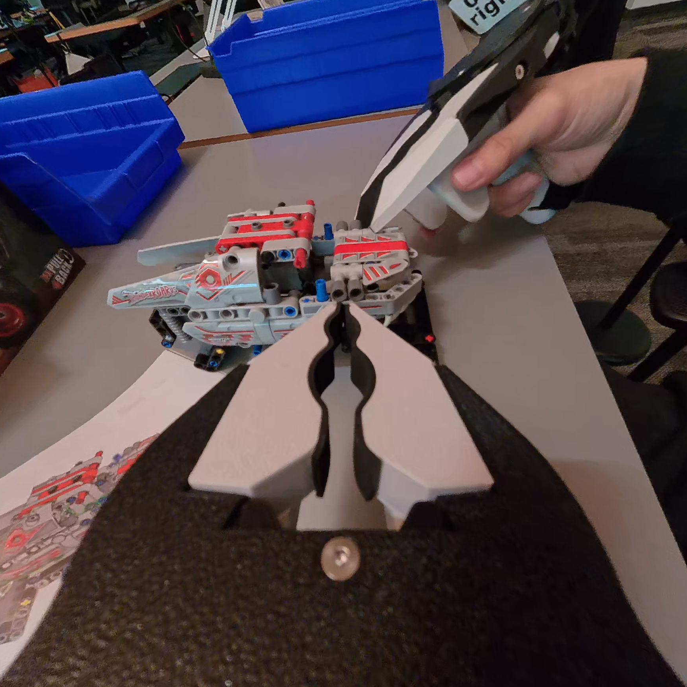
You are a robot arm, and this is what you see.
foreground pick, the spot at pixel column 292, row 606 vs the spot at pixel column 445, row 142: The spot at pixel column 292, row 606.
camera depth of the spot at pixel column 640, row 29: 239.4 cm.
the spot at pixel column 360, row 267 observed depth: 15.8 cm.
range to the spot at pixel column 325, row 238: 17.7 cm.
the spot at pixel column 124, row 189 distance to camera: 34.3 cm.
true distance the spot at pixel column 360, row 267 to the spot at pixel column 445, row 142: 7.6 cm.
distance camera to the spot at pixel column 184, row 22: 292.8 cm.
